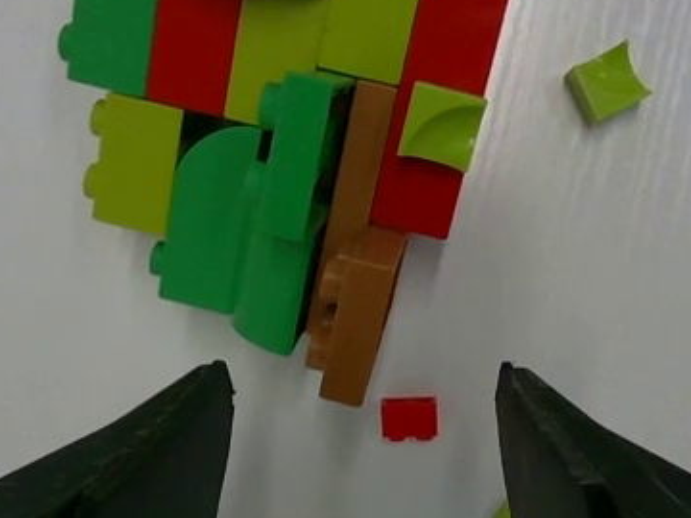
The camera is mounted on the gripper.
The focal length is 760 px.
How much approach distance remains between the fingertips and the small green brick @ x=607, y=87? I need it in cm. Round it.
9 cm.
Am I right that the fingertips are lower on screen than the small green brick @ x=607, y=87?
Yes.
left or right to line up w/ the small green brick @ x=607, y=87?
Right.
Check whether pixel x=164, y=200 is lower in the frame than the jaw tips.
No.
